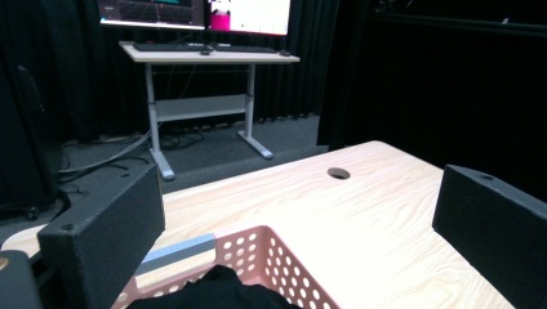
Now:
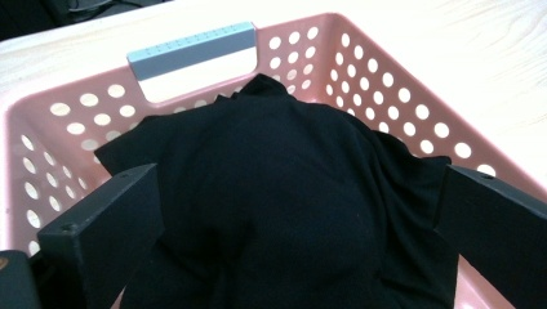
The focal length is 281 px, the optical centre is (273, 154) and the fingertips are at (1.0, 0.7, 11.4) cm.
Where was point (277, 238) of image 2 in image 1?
out of view
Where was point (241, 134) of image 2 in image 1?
out of view
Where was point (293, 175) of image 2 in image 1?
out of view
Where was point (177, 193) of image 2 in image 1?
out of view
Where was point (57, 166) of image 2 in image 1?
out of view
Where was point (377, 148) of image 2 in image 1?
out of view
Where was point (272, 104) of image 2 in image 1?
[223, 289]
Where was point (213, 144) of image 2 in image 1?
out of view
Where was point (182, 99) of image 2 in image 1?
[161, 285]
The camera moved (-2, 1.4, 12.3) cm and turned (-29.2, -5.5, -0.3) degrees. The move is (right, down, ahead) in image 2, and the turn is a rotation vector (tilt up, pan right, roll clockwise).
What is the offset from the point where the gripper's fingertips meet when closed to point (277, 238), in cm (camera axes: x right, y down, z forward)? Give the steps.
In image 1: out of view, so can't triangulate
Depth by eye ≈ 13.2 cm
Right of the camera = (x - centre x) · depth / focal length = (277 - 273) · 13.2 / 281 = 0.2 cm
Down from the camera = (y - centre y) · depth / focal length = (238 - 154) · 13.2 / 281 = 3.9 cm
From the fingertips = (right, down, depth) - fingertips = (0.2, 3.9, 13.2) - (1.0, 0.7, 11.4) = (-0.8, 3.2, 1.8) cm
Is that point where the fingertips would close? no
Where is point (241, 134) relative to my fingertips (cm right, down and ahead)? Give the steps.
In image 1: out of view, so can't triangulate
Depth by eye ≈ 16.2 cm
Right of the camera = (x - centre x) · depth / focal length = (241 - 273) · 16.2 / 281 = -1.8 cm
Down from the camera = (y - centre y) · depth / focal length = (134 - 154) · 16.2 / 281 = -1.2 cm
From the fingertips = (right, down, depth) - fingertips = (-1.8, -1.2, 16.2) - (1.0, 0.7, 11.4) = (-2.8, -1.9, 4.8) cm
Is that point where the fingertips would close? no
